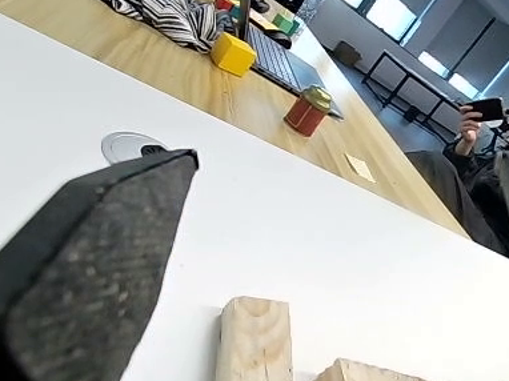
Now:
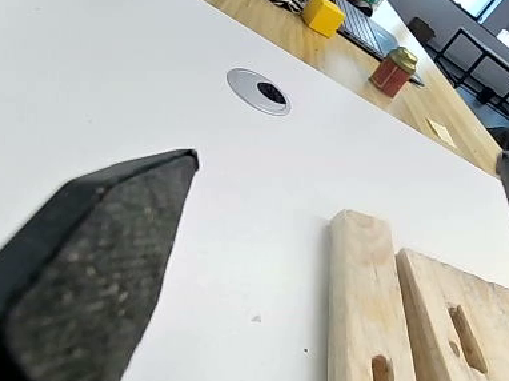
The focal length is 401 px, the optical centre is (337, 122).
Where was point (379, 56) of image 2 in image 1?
[296, 92]
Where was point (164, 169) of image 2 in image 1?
on the gripper
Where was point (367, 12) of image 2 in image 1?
[285, 44]
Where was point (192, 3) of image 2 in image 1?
[67, 57]
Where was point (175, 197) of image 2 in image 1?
on the gripper
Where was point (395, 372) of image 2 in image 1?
out of view
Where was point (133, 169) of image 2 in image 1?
on the gripper
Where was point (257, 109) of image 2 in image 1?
hidden
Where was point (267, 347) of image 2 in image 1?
out of view
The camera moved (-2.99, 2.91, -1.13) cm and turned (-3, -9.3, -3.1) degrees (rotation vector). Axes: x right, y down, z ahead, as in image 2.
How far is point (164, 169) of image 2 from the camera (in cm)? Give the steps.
Match in image 1: it moves with the camera, so can't triangulate
Estimated depth ≈ 8.1 cm
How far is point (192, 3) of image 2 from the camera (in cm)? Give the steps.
Match in image 1: (67, 57)
Lens distortion: small
With the camera's turn undone = (67, 57) rotated by (3, 9.3, 3.1) degrees = (155, 30)
Shift in x = 155 - 192 = -37 px
Pixels from centre = 155 - 337 = -182 px
Depth = (focal length * move right - pixels from centre * move ahead) / shift = (401 * (-2.99) - (-182) * (-1.13)) / (-37) = (-1198.99 - 205.66) / (-37) = -1404.65 / (-37) = 38.0 cm
